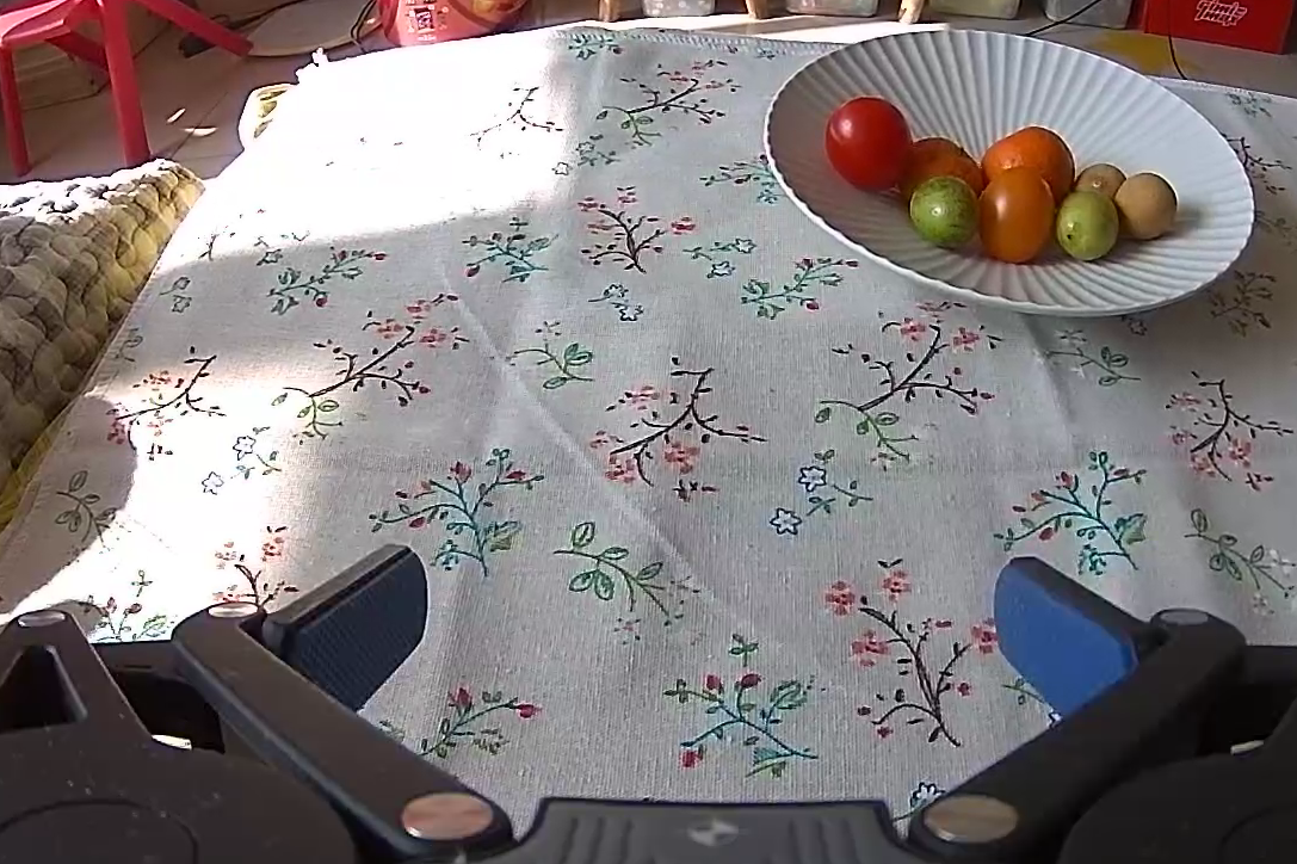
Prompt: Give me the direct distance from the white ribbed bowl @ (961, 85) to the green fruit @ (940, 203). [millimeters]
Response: 122mm

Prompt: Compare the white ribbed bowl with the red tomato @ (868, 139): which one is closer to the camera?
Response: The red tomato

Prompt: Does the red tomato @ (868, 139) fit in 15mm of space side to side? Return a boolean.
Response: False

